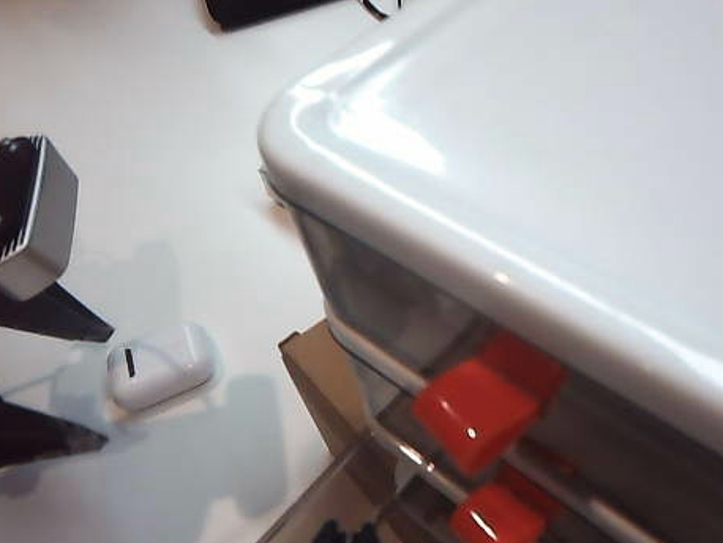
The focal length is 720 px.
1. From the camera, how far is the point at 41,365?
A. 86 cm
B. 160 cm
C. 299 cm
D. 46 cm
D
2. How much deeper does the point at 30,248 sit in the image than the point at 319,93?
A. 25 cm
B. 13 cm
B
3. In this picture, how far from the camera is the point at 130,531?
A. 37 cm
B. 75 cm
A
